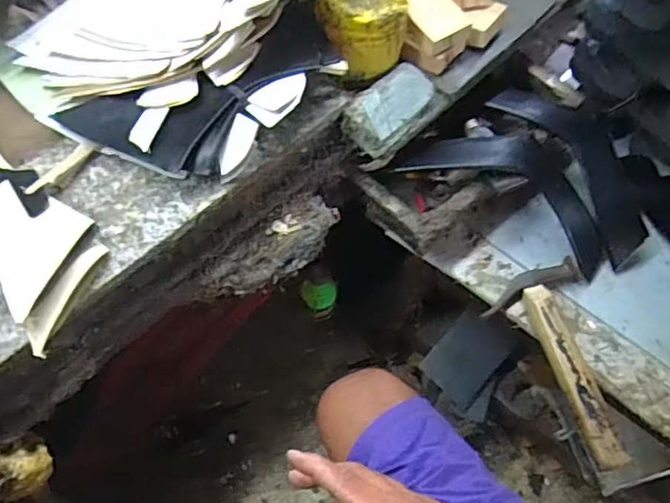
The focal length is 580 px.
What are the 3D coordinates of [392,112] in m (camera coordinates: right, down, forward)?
(0.061, -0.147, 0.612)

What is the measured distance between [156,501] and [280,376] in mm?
303

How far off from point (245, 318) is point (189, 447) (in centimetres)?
25.4

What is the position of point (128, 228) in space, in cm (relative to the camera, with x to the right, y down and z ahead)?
(-18.7, -2.1, 52.3)

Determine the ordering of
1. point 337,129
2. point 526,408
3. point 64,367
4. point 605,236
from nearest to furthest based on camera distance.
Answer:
point 64,367
point 337,129
point 605,236
point 526,408

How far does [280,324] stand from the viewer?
113.6 centimetres

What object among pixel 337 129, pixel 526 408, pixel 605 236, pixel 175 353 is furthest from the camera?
pixel 175 353

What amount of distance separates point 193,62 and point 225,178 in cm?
10.7

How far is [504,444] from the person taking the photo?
105.4 cm

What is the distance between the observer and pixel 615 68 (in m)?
0.709

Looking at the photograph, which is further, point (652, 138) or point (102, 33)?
point (652, 138)

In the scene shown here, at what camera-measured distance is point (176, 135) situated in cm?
51.4

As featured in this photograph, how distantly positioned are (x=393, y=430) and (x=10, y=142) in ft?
1.594

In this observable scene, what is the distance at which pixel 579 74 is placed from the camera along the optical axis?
787 mm

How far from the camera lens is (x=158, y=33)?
531 millimetres

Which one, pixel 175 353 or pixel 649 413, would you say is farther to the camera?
pixel 175 353

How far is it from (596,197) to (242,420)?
73.1 cm

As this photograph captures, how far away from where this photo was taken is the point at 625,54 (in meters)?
0.685

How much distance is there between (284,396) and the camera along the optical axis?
1.111m

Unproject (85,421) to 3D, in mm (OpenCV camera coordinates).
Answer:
(-423, 288, 981)

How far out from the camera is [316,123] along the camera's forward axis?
58.4 centimetres

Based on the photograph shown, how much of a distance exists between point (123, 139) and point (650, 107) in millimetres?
606

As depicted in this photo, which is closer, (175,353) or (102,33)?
(102,33)
